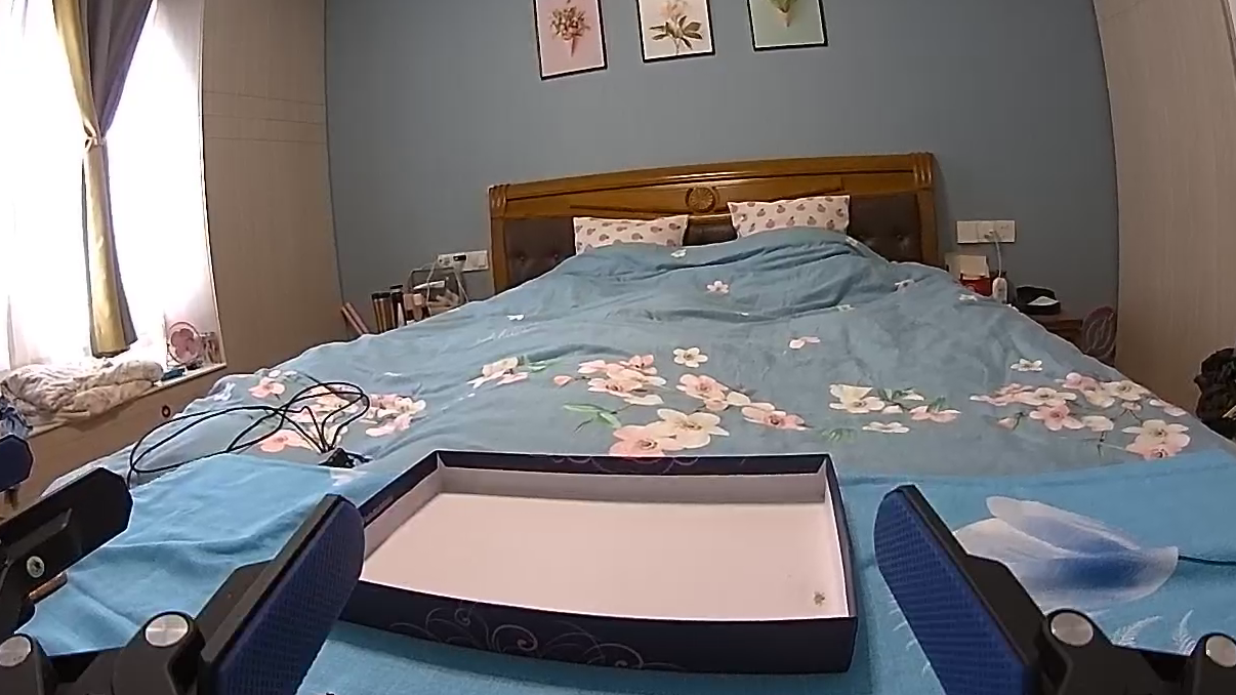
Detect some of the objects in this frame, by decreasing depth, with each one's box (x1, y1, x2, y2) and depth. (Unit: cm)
1. floral pillow: [574, 214, 690, 254], 238.8 cm
2. floral pillow: [729, 195, 850, 238], 208.4 cm
3. black cable: [125, 379, 370, 488], 103.3 cm
4. dark blue box: [342, 451, 857, 673], 34.5 cm

